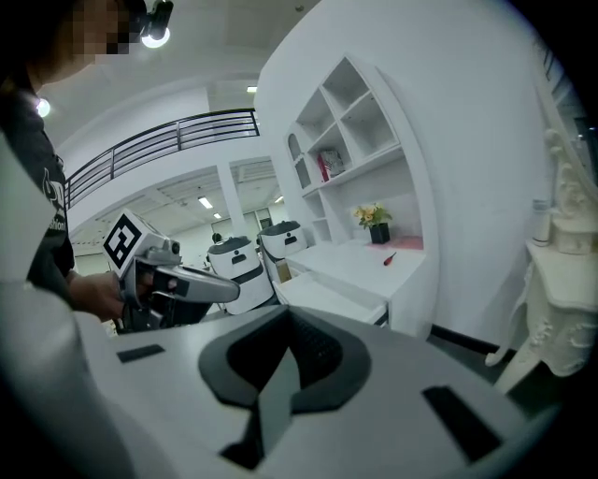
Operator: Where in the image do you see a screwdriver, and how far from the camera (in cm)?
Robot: (390, 258), 61.6 cm
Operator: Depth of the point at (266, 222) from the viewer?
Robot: 443.3 cm
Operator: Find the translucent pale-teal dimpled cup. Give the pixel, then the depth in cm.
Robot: no translucent pale-teal dimpled cup in view
